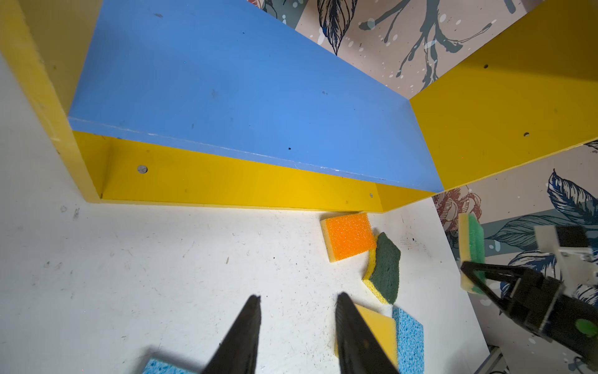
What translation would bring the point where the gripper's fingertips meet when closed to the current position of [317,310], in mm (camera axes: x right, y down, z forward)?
(31, 131, 223)

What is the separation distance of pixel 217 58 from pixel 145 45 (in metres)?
0.056

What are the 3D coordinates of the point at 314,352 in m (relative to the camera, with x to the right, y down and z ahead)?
(0.024, 0.222, 0.293)

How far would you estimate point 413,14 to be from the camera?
515 mm

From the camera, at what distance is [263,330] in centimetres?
26.6

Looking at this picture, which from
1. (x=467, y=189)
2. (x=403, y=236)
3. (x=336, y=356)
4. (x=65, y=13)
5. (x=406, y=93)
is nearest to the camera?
(x=65, y=13)

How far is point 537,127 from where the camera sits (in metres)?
0.301

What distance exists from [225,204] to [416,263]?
1.555 feet

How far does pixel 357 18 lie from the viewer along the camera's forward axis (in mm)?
501

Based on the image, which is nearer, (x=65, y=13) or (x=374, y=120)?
(x=65, y=13)

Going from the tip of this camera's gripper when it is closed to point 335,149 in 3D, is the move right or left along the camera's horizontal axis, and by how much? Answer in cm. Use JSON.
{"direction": "right", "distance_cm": 4.5}

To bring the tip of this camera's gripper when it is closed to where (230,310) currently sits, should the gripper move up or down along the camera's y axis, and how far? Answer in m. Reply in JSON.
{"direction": "down", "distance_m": 0.094}

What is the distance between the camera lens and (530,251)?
542mm

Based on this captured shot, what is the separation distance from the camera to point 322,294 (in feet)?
1.096

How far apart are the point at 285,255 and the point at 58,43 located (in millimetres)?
293

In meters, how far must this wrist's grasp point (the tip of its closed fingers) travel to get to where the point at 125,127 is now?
0.142

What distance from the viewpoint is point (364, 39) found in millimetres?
552

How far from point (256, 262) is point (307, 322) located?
0.364 feet

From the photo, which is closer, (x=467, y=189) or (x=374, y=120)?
(x=374, y=120)

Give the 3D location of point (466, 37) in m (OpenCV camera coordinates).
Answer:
(0.471, -0.380, 0.585)

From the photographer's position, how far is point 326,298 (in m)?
0.335

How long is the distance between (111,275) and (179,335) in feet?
0.290

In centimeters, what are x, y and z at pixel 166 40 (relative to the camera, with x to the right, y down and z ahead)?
(-10.7, -10.9, 17.2)

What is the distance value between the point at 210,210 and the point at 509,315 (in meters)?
0.412

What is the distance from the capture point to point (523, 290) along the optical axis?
270 mm

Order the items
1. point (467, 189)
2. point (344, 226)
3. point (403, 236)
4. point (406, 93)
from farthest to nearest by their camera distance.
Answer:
point (406, 93), point (467, 189), point (403, 236), point (344, 226)

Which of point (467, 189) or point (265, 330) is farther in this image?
point (467, 189)
